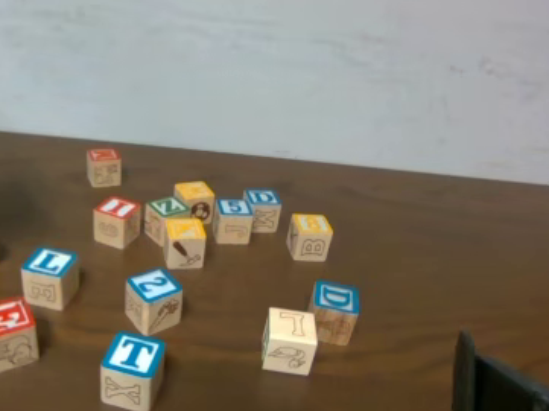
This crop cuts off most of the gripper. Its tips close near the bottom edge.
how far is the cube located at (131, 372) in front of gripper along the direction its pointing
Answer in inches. ~5.6 inches
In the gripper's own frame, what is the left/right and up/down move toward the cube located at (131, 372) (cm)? Left by 4.0 centimeters and down by 11.4 centimeters
